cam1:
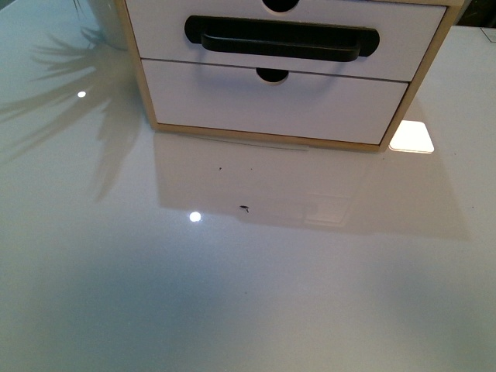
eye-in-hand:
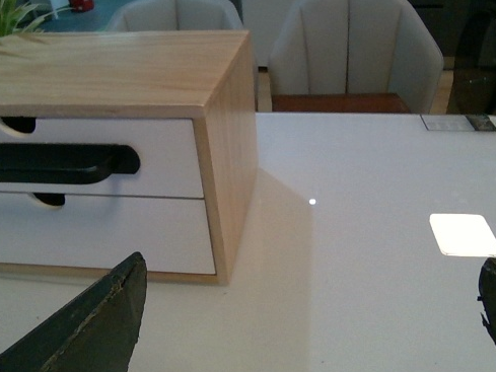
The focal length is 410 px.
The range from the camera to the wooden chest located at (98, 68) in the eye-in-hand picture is forty-four centimetres.
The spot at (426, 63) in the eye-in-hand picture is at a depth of one hundred four centimetres.
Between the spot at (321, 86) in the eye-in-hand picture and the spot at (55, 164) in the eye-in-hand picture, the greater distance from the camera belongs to the spot at (321, 86) in the eye-in-hand picture.
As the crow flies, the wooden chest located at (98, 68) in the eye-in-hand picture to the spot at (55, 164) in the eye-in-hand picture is fourteen centimetres.
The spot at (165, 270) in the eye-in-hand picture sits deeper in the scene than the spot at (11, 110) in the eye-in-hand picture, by nine centimetres.
